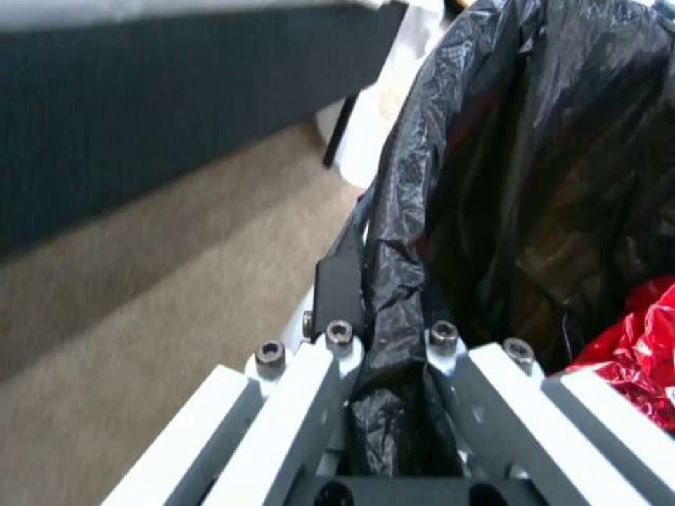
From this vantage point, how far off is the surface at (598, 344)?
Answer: 19.4 cm
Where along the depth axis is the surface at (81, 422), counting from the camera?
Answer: 43.7 cm
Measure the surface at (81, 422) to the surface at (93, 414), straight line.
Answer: 1.4 cm
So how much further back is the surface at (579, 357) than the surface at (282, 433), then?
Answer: 13.6 cm
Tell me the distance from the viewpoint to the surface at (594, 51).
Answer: 15.8 cm
